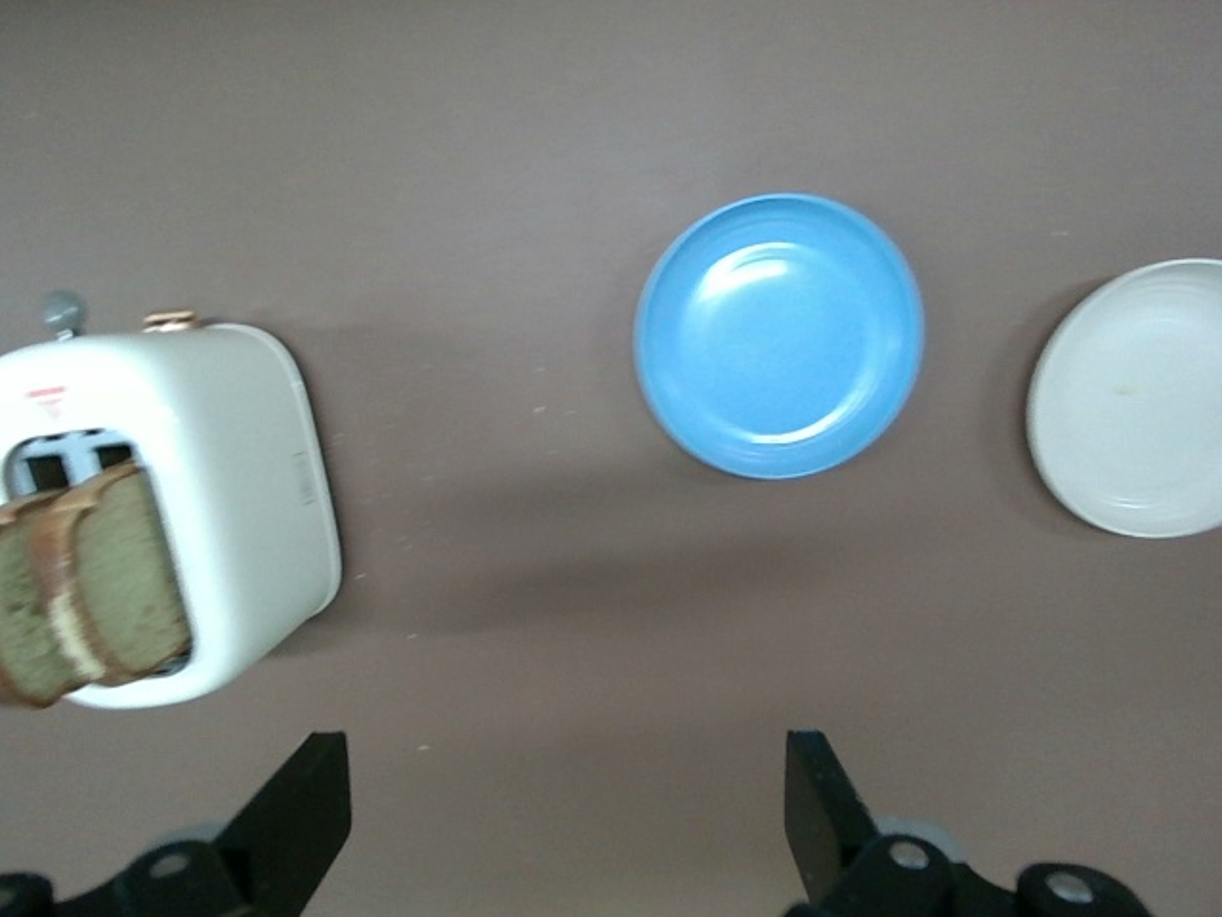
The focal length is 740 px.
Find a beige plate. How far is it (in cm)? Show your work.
Pixel: (1135, 402)
Opposite edges: (1123, 276), (1123, 535)
Apparent span = 535 - 276 = 259 px
Physical span ≈ 18.8 cm
Distance = focal length · physical span / apparent span = 740 · 18.8 / 259 = 53.7 cm
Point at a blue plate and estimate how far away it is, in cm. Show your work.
Pixel: (779, 337)
Opposite edges: (634, 336), (923, 336)
Apparent span = 923 - 634 = 289 px
Physical span ≈ 20.2 cm
Distance = focal length · physical span / apparent span = 740 · 20.2 / 289 = 51.7 cm
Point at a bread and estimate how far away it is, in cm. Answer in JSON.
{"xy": [98, 591], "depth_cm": 37.4}
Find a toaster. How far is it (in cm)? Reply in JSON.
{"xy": [249, 480], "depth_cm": 46.2}
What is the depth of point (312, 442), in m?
0.547
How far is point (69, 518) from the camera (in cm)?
36.2
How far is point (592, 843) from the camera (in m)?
0.631
